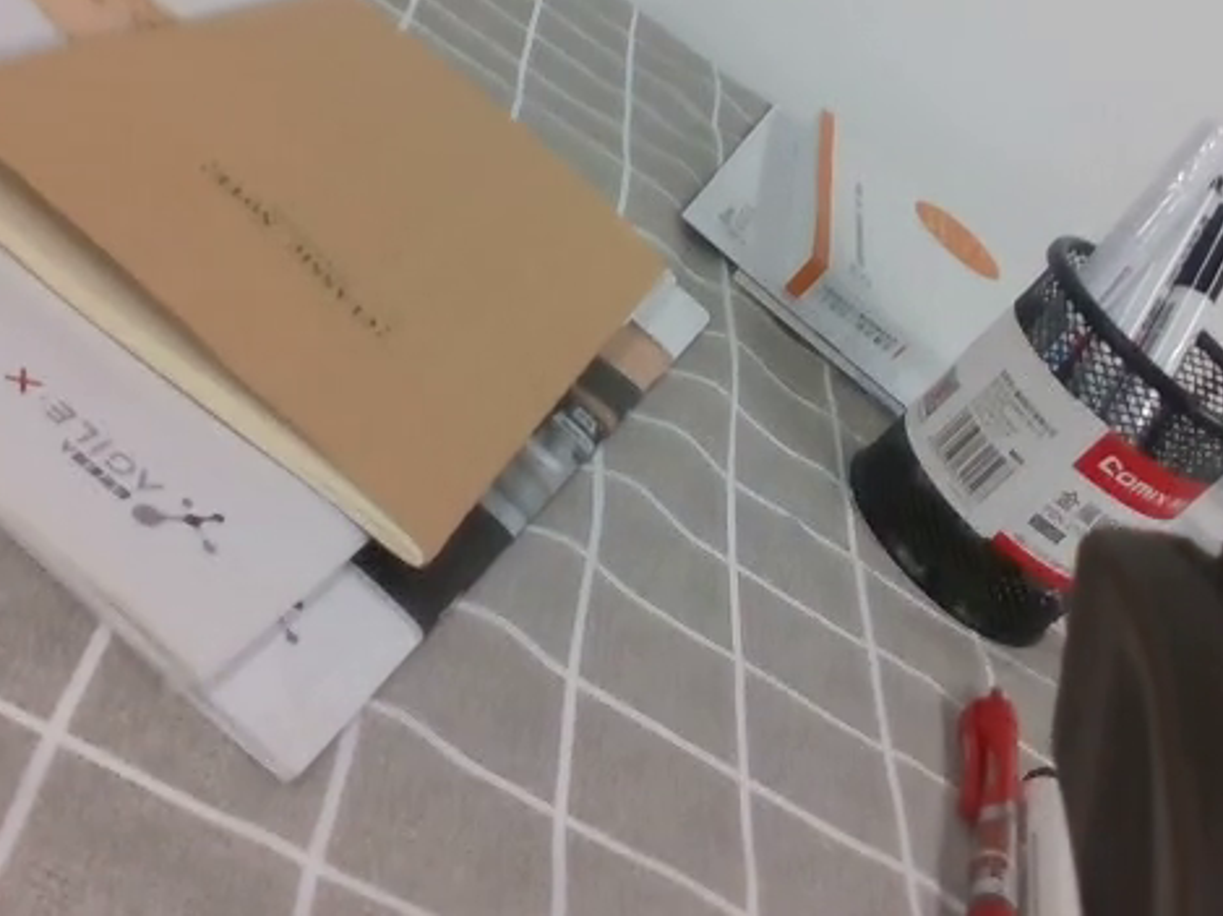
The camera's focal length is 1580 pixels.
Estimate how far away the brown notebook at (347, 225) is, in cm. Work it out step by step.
Actual span ≈ 14.1 cm
Edge pixels: (138, 34), (549, 411)
Apparent span = √((549 - 138)² + (411 - 34)²) = 558 px
Distance from the camera = focal length · actual span / apparent span = 1580 · 14.1 / 558 = 39.9 cm
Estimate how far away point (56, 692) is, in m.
0.259
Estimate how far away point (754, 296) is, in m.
0.565
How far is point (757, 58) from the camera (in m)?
0.776
